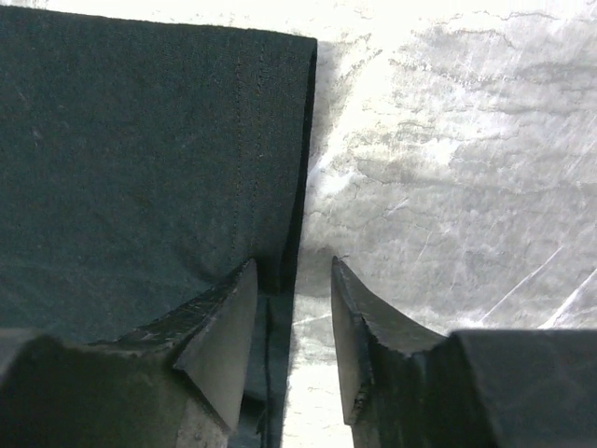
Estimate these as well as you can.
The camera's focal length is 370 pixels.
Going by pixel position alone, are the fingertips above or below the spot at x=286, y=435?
In the picture, the fingertips are above the spot at x=286, y=435.

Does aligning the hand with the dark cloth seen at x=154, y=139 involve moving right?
Nope

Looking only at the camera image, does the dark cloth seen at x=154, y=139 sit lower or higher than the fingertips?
In the camera image, the dark cloth seen at x=154, y=139 appears higher than the fingertips.

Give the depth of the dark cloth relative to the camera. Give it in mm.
The depth is 134 millimeters.

